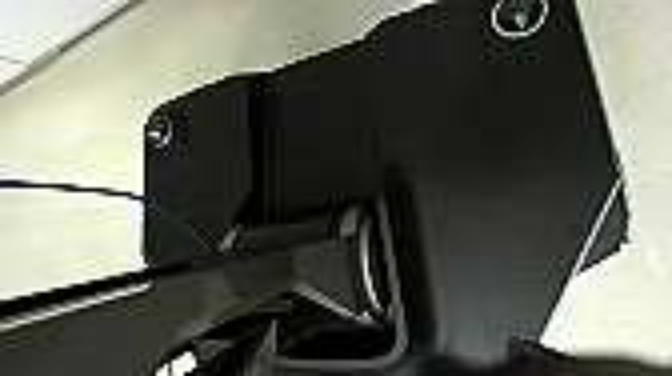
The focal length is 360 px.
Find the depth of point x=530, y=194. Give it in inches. 15
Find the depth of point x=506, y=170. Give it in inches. 15
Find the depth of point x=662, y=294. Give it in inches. 21
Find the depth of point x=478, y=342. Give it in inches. 15
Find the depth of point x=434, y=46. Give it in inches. 17
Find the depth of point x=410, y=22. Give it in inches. 17
